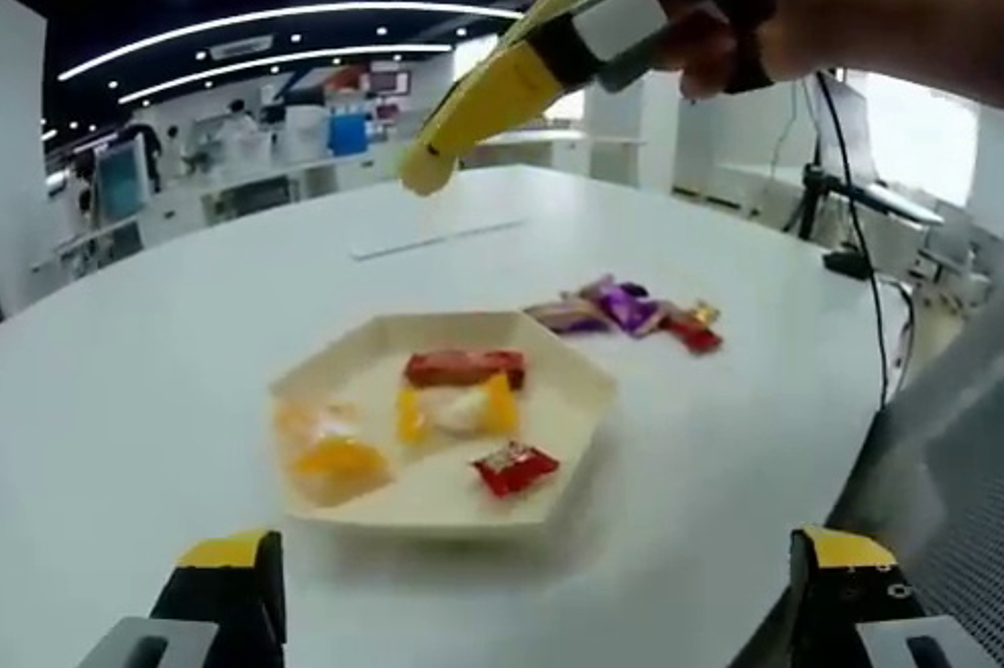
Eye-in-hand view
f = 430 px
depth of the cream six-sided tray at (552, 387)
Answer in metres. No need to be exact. 0.29
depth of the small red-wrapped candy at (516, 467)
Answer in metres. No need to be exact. 0.22
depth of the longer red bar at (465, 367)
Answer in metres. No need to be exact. 0.30
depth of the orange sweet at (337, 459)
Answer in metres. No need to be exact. 0.20
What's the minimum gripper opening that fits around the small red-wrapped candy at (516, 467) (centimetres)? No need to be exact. 4
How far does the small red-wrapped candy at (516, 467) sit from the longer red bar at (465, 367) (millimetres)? 100
